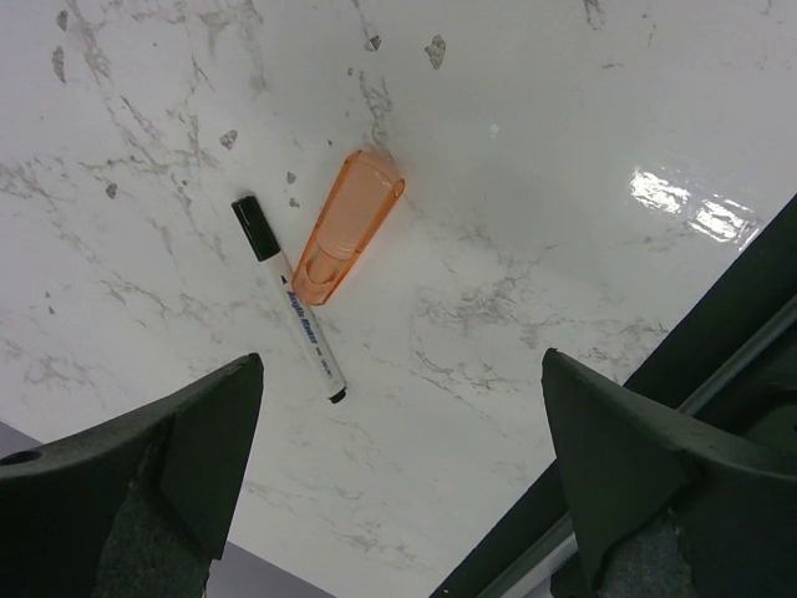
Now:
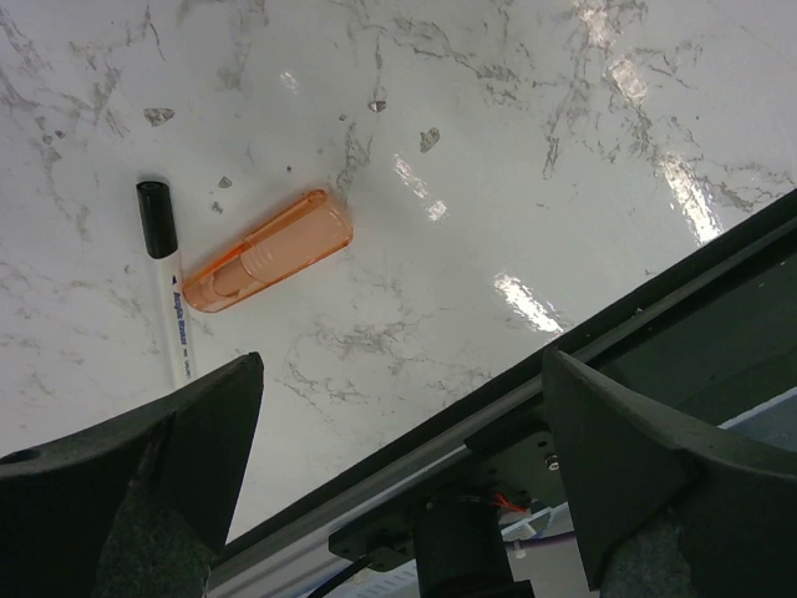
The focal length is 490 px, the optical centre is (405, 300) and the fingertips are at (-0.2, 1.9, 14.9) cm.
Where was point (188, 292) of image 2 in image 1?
[296, 288]
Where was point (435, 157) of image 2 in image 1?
[452, 68]
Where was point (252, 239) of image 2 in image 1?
[319, 220]
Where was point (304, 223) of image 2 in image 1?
[349, 187]
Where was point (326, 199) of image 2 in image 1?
[361, 155]
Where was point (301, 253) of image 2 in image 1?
[360, 218]
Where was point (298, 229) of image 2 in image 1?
[347, 195]
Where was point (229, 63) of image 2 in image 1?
[252, 70]
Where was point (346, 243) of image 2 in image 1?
[396, 195]
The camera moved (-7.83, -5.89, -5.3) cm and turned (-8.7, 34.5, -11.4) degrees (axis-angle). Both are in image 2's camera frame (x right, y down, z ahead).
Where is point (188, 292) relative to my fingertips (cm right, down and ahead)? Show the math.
Same point in image 1: (296, 288)
Lens distortion: small
Corrected for the turn = (296, 288) rotated by (8.7, -34.5, 11.4) degrees = (-110, 118)
Parallax in x = -110 - 188 = -298 px
Pixels from centre = -110 - 405 = -515 px
Depth = (focal length * move right - pixels from centre * move ahead) / parallax = (490 * (-7.83) - (-515) * (-5.3)) / (-298) = (-3836.7 - 2729.5) / (-298) = -6566.2 / (-298) = 22.0 cm
Right of the camera = (x - centre x) * depth / focal length = (188 - 405) * 22.0 / 490 = -9.7 cm
Down from the camera = (y - centre y) * depth / focal length = (292 - 300) * 22.0 / 490 = -0.4 cm
Offset = (right, down, depth) - fingertips = (-9.7, -0.4, 22.0) - (-0.2, 1.9, 14.9) = (-9.5, -2.3, 7.1) cm
Between the fingers? no
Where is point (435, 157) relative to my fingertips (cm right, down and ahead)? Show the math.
Same point in image 1: (452, 68)
Lens distortion: small
Corrected for the turn = (452, 68) rotated by (8.7, -34.5, 11.4) degrees = (192, -81)
Parallax in x = 192 - 435 = -243 px
Pixels from centre = 192 - 405 = -213 px
Depth = (focal length * move right - pixels from centre * move ahead) / parallax = (490 * (-7.83) - (-213) * (-5.3)) / (-243) = (-3836.7 - 1128.9) / (-243) = -4965.6 / (-243) = 20.4 cm
Right of the camera = (x - centre x) * depth / focal length = (435 - 405) * 20.4 / 490 = 1.2 cm
Down from the camera = (y - centre y) * depth / focal length = (157 - 300) * 20.4 / 490 = -6.0 cm
Offset = (right, down, depth) - fingertips = (1.2, -6.0, 20.4) - (-0.2, 1.9, 14.9) = (1.4, -7.9, 5.5) cm
Between the fingers? no
